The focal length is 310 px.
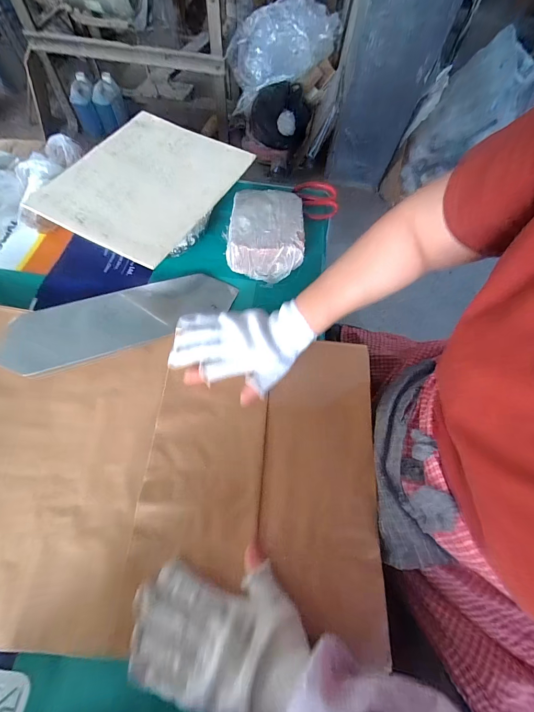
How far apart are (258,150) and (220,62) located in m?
0.377

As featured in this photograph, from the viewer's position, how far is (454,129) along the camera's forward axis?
46.20 inches

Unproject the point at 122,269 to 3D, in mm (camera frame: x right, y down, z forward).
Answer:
(-236, -141, 510)

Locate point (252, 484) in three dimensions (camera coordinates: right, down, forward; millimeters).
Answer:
(-17, 152, 372)

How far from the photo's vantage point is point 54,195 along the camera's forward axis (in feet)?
1.539

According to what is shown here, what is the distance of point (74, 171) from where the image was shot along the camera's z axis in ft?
1.634

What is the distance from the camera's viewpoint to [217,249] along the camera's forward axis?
0.535 meters

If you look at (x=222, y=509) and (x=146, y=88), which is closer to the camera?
(x=222, y=509)

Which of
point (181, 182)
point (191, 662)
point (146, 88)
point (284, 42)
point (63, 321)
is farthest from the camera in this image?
point (146, 88)

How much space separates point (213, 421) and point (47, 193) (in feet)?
1.395

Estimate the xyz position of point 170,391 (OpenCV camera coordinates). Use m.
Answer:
(-0.127, 0.047, 0.414)

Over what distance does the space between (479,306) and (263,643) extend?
0.346 m

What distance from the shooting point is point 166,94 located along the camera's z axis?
176.1cm

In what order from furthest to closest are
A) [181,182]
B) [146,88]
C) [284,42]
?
[146,88]
[284,42]
[181,182]

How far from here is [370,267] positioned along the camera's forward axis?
382mm

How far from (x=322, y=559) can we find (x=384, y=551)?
7.7cm

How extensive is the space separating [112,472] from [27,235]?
0.455 metres

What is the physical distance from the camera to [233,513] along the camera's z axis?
0.354m

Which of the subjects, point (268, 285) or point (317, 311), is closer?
point (317, 311)

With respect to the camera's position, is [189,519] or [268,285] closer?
[189,519]

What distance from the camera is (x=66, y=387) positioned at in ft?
1.380

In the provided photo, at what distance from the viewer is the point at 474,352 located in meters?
0.236

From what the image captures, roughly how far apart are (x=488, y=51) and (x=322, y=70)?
73.8cm
